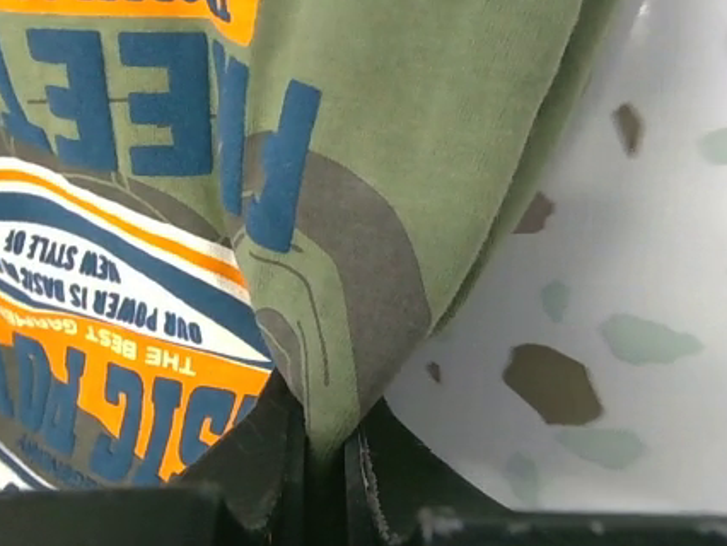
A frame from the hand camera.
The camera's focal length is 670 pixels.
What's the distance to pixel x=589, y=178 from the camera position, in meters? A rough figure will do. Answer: Approximately 0.12 m.
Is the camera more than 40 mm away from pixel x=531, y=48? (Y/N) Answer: Y
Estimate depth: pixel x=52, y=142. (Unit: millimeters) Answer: Looks like 148 mm.
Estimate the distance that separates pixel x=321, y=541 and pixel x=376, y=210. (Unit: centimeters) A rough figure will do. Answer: Roughly 5 cm in a straight line.
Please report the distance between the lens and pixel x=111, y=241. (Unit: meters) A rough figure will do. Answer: Approximately 0.15 m.
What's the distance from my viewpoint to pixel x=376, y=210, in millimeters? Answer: About 104 mm from the camera.
